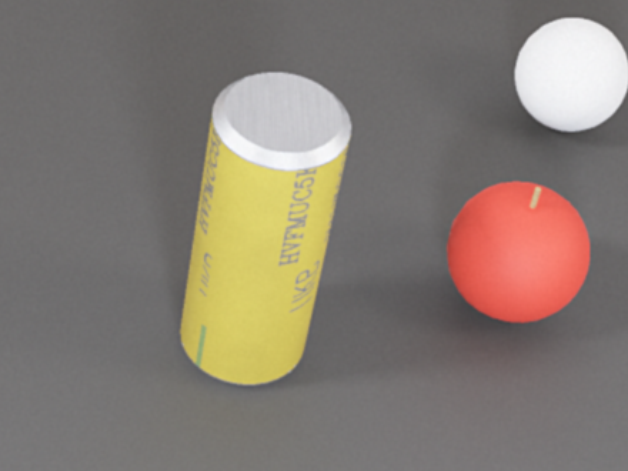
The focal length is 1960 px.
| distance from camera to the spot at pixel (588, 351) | 0.864 m |
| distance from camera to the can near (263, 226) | 0.749 m |
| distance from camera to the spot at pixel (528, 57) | 0.939 m |
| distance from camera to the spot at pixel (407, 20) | 1.006 m |
